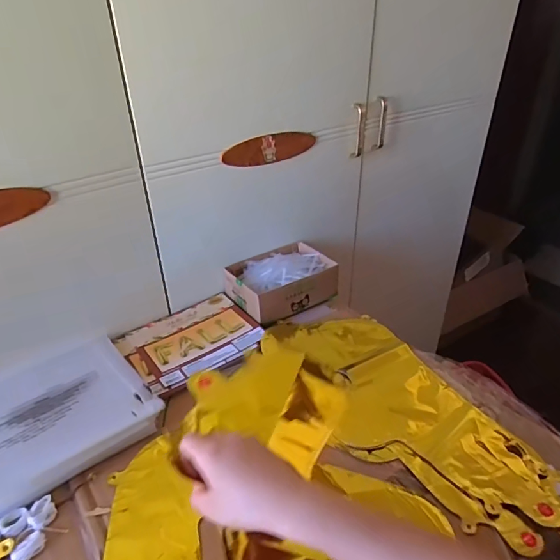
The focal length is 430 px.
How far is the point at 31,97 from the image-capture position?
0.64 meters

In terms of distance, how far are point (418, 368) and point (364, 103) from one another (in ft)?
1.72

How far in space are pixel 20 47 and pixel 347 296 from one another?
2.691 feet

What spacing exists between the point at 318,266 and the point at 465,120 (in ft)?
2.24

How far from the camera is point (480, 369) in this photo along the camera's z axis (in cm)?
100.8

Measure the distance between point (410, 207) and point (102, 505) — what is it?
121.9 centimetres

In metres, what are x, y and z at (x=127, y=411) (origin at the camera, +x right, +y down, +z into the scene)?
(-0.206, 0.178, 0.577)

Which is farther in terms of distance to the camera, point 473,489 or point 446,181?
point 446,181

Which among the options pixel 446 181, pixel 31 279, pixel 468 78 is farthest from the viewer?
pixel 446 181

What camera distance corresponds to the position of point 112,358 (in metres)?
0.66

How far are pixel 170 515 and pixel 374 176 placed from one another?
3.909ft

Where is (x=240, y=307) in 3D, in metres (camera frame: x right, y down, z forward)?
(-0.075, 0.052, 0.801)

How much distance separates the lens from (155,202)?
67.9 centimetres

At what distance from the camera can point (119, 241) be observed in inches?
26.83

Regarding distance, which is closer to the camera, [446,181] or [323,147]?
[323,147]

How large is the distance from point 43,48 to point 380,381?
70.5 cm

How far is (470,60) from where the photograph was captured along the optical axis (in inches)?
42.67

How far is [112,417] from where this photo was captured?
1.872 ft

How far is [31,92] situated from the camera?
2.086 ft

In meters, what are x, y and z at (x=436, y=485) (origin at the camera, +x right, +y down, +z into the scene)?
(0.187, 0.245, 0.508)

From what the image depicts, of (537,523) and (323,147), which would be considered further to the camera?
(323,147)

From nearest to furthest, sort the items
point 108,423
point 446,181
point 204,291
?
1. point 108,423
2. point 204,291
3. point 446,181

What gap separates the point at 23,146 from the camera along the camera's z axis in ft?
2.11
